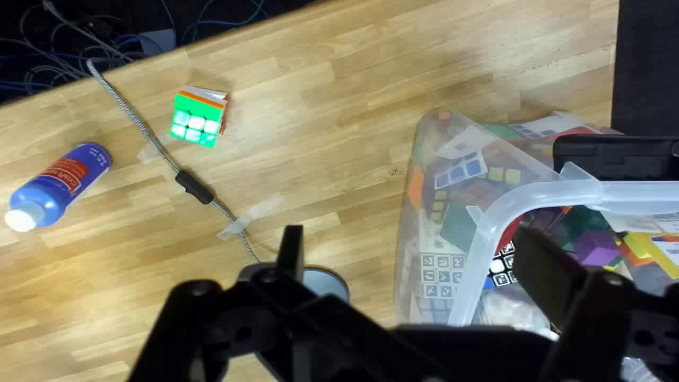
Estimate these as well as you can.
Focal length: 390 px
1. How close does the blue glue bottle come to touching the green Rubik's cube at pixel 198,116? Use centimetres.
11.1
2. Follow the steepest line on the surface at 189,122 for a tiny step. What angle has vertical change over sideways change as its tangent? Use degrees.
6
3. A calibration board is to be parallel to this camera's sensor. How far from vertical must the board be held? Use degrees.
61
